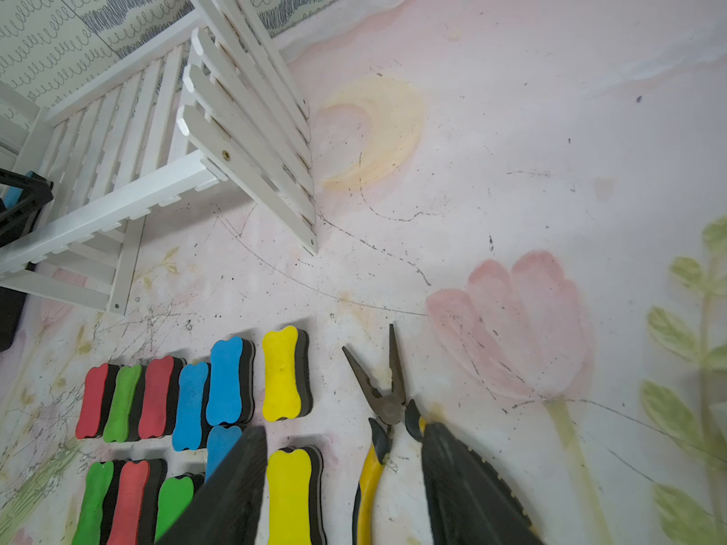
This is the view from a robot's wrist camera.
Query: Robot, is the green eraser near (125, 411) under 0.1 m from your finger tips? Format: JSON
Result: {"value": false}
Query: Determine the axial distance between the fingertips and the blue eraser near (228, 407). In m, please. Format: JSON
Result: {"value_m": 0.127}
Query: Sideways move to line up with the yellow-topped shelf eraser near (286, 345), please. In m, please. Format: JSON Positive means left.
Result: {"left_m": 0.049}
